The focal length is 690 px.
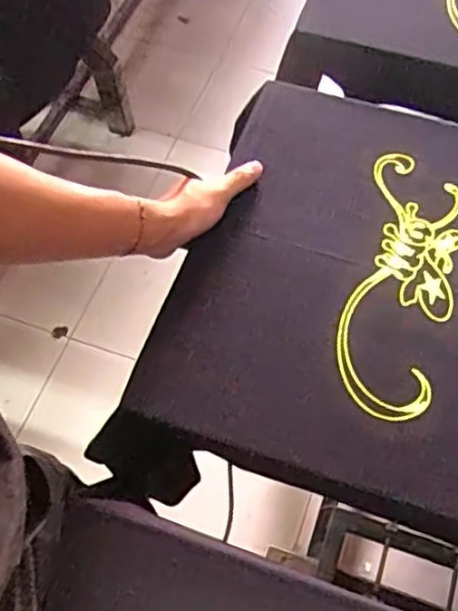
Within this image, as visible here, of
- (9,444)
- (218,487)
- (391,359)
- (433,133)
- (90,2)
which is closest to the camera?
(9,444)

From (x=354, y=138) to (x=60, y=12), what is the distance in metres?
1.111

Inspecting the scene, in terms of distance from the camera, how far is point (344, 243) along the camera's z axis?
2.155 ft

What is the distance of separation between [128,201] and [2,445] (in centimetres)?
24.3

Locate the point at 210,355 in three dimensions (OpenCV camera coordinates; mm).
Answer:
(-15, 44, 621)

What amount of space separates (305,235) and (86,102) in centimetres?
140.2

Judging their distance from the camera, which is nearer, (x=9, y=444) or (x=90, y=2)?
(x=9, y=444)

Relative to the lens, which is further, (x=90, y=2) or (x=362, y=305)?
(x=90, y=2)

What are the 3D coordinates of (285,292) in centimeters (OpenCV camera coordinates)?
(5.3, -1.3, 64.1)

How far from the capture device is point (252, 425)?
589 millimetres

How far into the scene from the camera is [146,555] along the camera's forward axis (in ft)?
1.713

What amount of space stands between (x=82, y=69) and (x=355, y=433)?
1.437 meters

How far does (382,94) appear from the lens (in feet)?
2.841

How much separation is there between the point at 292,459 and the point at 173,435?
0.105 m

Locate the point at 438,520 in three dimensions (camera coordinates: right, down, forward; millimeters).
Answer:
(168, 171, 547)

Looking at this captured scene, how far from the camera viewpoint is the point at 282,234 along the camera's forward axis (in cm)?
66.3

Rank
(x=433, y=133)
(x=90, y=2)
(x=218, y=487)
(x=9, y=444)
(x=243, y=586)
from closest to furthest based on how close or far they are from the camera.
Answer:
(x=9, y=444) < (x=243, y=586) < (x=433, y=133) < (x=218, y=487) < (x=90, y=2)

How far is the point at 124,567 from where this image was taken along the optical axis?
51.7 cm

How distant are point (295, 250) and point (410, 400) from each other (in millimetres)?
177

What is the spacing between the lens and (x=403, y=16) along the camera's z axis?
2.857 ft

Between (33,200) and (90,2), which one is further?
(90,2)

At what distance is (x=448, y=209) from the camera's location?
0.683m

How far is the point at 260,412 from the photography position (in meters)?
0.596
